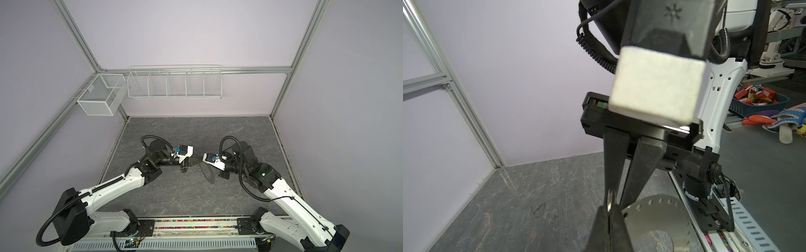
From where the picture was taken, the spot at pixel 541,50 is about 56.6cm away.
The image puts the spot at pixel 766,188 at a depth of 40.8cm.
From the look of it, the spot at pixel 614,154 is 12.2cm from the camera.
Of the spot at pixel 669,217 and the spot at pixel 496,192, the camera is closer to the spot at pixel 669,217.
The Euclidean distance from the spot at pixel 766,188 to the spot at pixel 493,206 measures 80.3cm.
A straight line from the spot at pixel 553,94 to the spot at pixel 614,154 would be 56.9cm long.
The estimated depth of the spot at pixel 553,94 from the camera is 63.1cm.
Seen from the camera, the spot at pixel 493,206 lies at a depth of 53.0cm.
